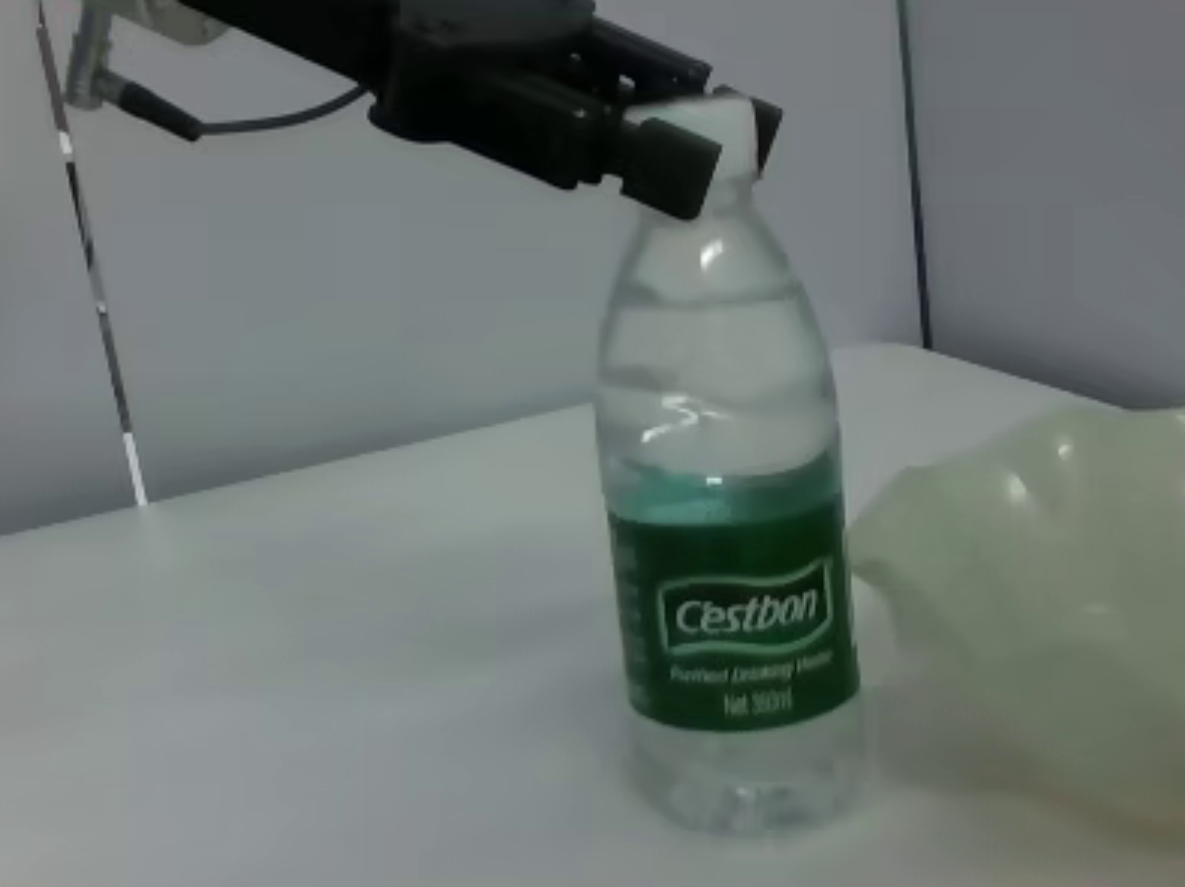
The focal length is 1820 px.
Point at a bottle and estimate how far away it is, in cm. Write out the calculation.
Pixel: (714, 392)
Opposite edges: (689, 99), (753, 833)
Size in pixels = sqrt((753 - 689)^2 + (833 - 99)^2) = 737 px
Physical size ≈ 17.7 cm
Depth = focal length * physical size / size in pixels = 1820 * 17.7 / 737 = 43.7 cm
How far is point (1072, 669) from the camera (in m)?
0.40
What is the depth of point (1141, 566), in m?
0.54
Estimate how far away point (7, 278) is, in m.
0.81
